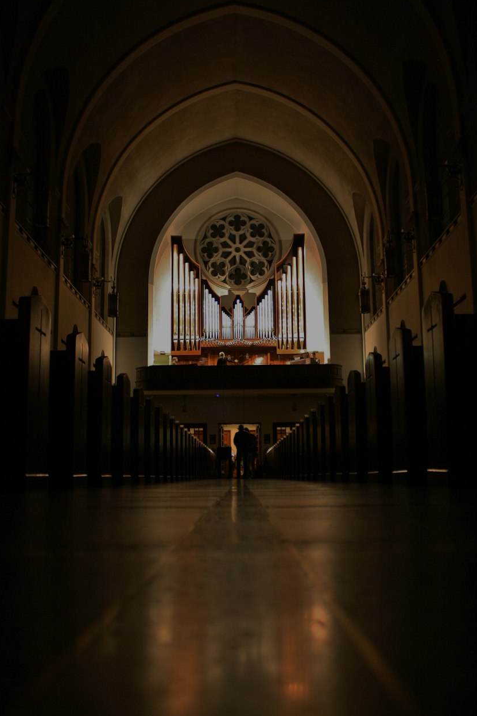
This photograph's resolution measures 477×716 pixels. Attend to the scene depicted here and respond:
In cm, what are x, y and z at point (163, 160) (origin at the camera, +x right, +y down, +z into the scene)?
(-215, -566, 1982)

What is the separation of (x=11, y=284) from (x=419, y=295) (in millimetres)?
7743

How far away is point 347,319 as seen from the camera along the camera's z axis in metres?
20.0

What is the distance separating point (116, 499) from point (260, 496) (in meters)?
0.82

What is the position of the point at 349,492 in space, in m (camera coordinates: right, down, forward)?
(0.55, 0.67, 3.42)

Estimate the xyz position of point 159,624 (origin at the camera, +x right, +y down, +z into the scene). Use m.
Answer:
(-0.04, 0.13, 0.34)

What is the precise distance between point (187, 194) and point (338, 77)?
652cm

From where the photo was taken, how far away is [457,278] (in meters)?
11.6

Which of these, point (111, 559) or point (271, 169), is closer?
point (111, 559)

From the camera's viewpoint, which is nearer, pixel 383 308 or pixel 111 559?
pixel 111 559

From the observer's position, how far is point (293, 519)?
4.68 ft

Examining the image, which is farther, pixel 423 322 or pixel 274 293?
pixel 274 293

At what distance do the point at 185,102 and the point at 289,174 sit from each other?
4474mm

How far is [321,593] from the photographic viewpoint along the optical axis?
0.45m

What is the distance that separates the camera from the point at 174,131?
18884mm

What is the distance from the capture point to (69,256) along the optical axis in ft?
51.3

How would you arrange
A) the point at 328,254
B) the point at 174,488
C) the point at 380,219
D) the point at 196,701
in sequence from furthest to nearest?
the point at 328,254, the point at 380,219, the point at 174,488, the point at 196,701

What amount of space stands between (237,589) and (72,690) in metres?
0.23

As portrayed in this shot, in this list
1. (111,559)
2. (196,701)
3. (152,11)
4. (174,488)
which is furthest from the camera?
(152,11)

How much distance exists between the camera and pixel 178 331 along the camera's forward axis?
70.5 feet

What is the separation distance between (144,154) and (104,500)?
17220mm

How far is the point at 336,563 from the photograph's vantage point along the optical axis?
635mm

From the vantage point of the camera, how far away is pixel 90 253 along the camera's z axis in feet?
53.4
